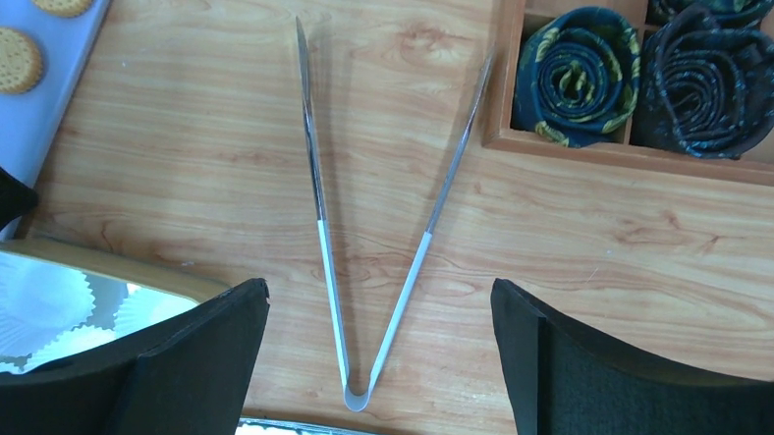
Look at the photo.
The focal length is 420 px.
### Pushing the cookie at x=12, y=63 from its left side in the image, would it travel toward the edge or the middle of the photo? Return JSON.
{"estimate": "the middle"}

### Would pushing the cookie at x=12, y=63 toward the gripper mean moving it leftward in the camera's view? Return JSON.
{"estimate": "no"}

